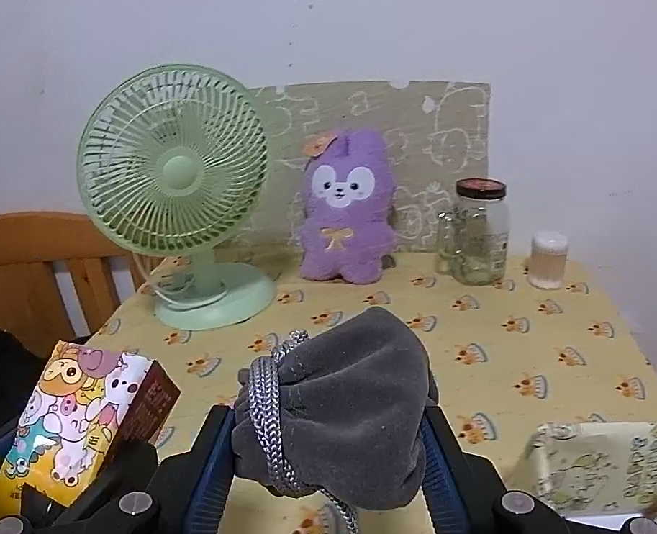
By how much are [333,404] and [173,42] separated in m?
0.718

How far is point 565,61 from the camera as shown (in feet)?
1.874

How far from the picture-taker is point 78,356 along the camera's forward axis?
137 millimetres

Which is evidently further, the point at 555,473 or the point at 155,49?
the point at 155,49

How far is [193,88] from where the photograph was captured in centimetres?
42.0

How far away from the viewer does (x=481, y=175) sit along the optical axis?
0.672 metres

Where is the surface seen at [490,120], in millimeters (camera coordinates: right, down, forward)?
(250, -232, 634)

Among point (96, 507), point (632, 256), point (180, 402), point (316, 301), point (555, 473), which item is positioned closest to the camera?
point (96, 507)

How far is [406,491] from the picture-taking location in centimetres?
9.4

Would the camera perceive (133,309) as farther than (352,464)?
Yes

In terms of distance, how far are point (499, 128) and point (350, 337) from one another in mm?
626

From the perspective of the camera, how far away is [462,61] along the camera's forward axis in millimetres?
604

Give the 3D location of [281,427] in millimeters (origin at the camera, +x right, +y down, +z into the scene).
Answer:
(-11, 39, 103)

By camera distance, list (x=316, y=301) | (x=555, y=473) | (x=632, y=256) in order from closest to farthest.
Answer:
(x=555, y=473) → (x=316, y=301) → (x=632, y=256)

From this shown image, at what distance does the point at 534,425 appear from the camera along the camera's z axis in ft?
1.164

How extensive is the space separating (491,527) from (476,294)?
0.553m

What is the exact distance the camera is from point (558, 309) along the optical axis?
0.539 meters

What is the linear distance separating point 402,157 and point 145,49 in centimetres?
47.1

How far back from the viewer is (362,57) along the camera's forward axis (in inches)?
24.57

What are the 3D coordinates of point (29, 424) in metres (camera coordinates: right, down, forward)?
(-0.101, 0.051, 0.118)

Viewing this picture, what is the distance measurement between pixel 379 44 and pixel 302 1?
136mm

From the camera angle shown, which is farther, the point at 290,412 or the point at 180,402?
the point at 180,402

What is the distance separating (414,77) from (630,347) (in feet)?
1.588
